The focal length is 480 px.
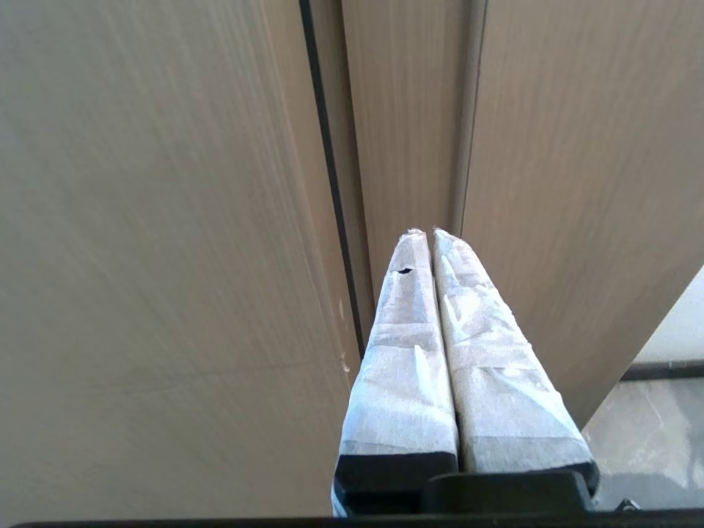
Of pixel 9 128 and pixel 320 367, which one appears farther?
pixel 320 367

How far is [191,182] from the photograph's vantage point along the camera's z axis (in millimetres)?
218

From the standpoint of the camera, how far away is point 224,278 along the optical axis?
10.68 inches

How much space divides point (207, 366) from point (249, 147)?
0.664 feet

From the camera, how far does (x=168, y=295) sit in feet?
0.931

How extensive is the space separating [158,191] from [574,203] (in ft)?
0.746

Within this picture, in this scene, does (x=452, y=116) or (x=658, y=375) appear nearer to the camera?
(x=452, y=116)

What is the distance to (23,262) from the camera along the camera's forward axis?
0.861 ft

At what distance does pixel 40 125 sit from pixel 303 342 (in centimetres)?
19.0

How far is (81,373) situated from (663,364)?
2.907 feet

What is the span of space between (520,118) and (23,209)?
0.240 m

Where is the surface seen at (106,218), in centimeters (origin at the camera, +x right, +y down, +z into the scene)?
(-11.5, -2.1, 23.6)

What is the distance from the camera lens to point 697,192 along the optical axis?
0.270 m

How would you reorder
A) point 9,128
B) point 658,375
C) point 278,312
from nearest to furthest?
point 9,128 < point 278,312 < point 658,375

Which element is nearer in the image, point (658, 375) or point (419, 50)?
point (419, 50)

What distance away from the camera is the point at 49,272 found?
10.58 inches

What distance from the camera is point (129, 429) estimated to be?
446mm

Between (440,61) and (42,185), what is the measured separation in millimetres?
187

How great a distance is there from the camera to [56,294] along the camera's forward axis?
0.284 m

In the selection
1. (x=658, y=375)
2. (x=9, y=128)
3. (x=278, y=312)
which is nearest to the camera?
(x=9, y=128)

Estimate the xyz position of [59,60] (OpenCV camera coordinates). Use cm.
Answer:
(-10.2, -7.1, 17.6)

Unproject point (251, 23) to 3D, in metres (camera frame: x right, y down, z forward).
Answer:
(-0.033, -0.080, 0.163)

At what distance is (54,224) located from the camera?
9.44 inches
